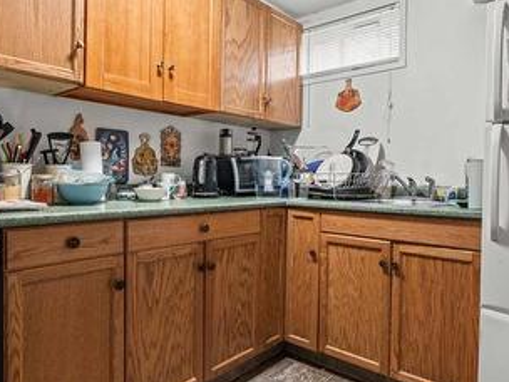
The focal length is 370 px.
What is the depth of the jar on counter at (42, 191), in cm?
155.5
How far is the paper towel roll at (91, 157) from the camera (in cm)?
175.1
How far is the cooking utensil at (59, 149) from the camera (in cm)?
176.2
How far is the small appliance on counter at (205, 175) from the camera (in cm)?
216.6
